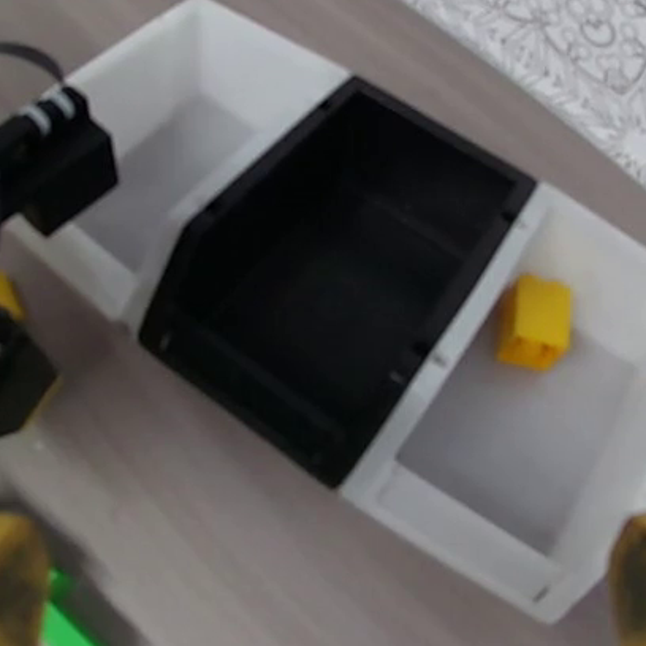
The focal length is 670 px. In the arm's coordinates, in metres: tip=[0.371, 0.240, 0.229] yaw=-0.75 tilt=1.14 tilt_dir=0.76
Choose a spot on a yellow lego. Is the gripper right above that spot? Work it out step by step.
Yellow lego: pixel (537, 306)
Spot straight below the gripper: (287, 639)
Offset right in the picture ≈ 0.128 m
Offset up in the picture ≈ 0.167 m
Picture right, in the arm's axes = (cos(yaw), sin(yaw)) = (cos(-0.75), sin(-0.75)) = (0.732, -0.682)
Picture up, in the arm's axes = (-sin(yaw), cos(yaw)) = (0.682, 0.732)
Move = offset right * picture right + offset up * picture up = 0.128 * (0.732, -0.682) + 0.167 * (0.682, 0.732) = (0.208, 0.035) m
Goal = tip + move = (0.371, 0.240) + (0.208, 0.035) = (0.579, 0.275) m
Distance to move = sqrt(0.208^2 + 0.035^2) = 0.211 m
Lined up (within 0.02 m)? 0.211 >= 0.02, so no
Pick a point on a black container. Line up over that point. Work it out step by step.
Black container: pixel (309, 293)
Spot straight below the gripper: (287, 639)
Offset right in the picture ≈ 0.008 m
Offset up in the picture ≈ 0.188 m
Picture right, in the arm's axes = (cos(yaw), sin(yaw)) = (cos(-0.75), sin(-0.75)) = (0.732, -0.682)
Picture up, in the arm's axes = (-sin(yaw), cos(yaw)) = (0.682, 0.732)
Move = offset right * picture right + offset up * picture up = 0.008 * (0.732, -0.682) + 0.188 * (0.682, 0.732) = (0.134, 0.132) m
Goal = tip + move = (0.371, 0.240) + (0.134, 0.132) = (0.505, 0.372) m
Distance to move = sqrt(0.134^2 + 0.132^2) = 0.188 m
Lined up before moving (within 0.02 m)? 0.188 >= 0.02, so no
